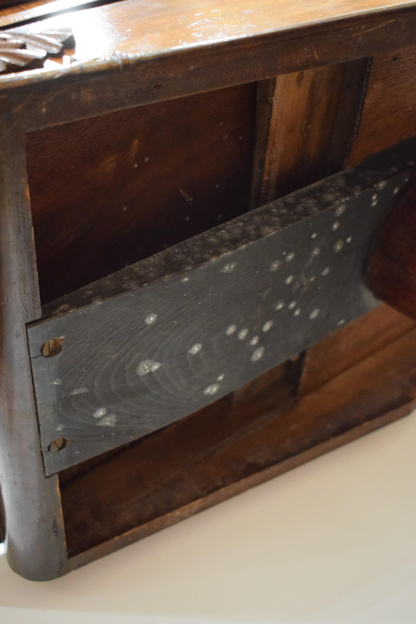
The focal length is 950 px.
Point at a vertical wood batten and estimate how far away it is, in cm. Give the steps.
Location: (306, 126)
Opposite edges: (251, 206), (363, 58)
Span in pixels = √((363 − 251)² + (206 − 58)²) = 186 px
Real span ≈ 11.0 cm
Distance = focal length × real span ÷ span in pixels = 950 × 11.0 ÷ 186 = 56.2 cm
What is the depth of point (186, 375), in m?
0.538
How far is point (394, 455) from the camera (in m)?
0.652
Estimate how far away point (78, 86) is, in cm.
39.4
